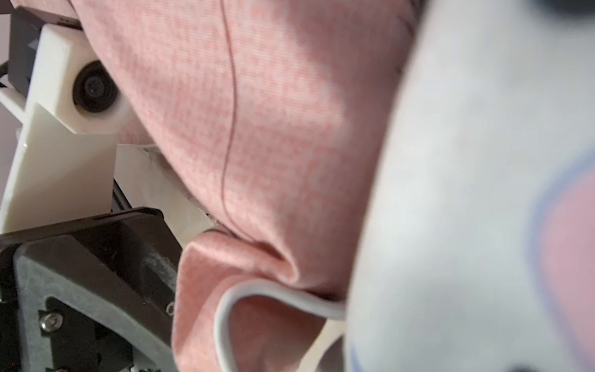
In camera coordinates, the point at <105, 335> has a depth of 13 centimeters.
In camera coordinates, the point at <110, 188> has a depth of 16 centimeters.
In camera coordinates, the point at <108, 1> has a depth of 9 centimeters.
